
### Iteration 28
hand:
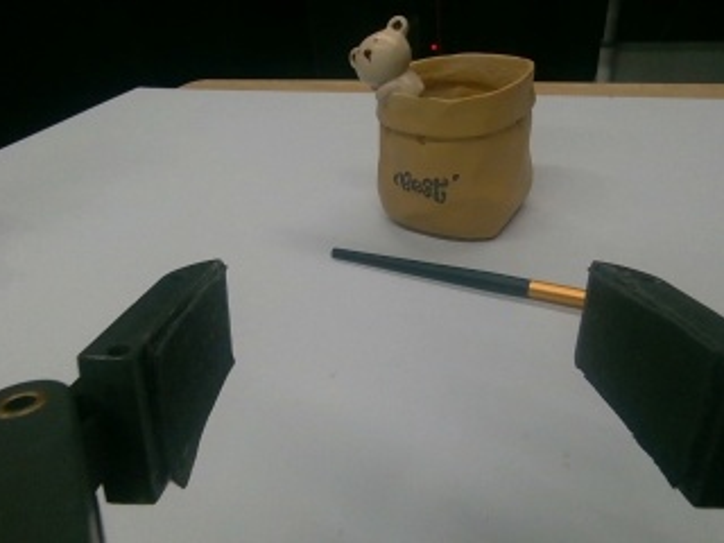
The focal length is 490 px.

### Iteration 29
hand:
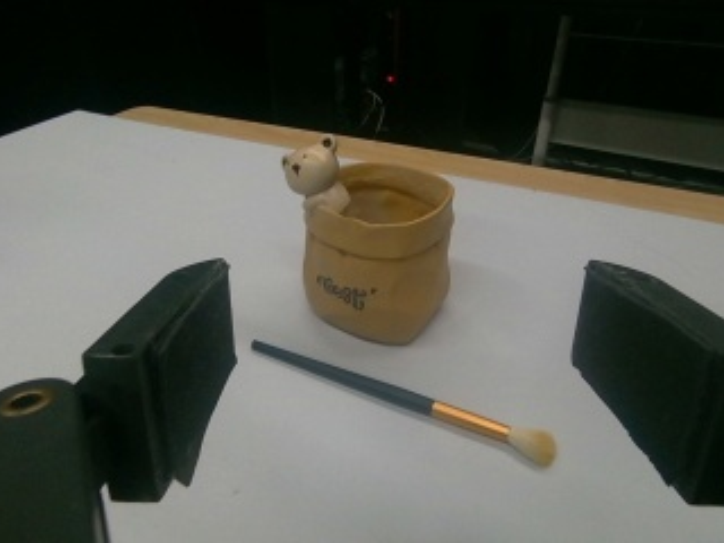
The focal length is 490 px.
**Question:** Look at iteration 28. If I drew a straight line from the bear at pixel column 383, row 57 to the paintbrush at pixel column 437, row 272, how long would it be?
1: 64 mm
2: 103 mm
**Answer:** 2

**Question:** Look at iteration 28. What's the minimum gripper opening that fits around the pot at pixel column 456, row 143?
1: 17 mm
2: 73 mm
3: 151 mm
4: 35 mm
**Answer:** 2

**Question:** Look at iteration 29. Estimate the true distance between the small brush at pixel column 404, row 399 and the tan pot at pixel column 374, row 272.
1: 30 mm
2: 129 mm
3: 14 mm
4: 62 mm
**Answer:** 4

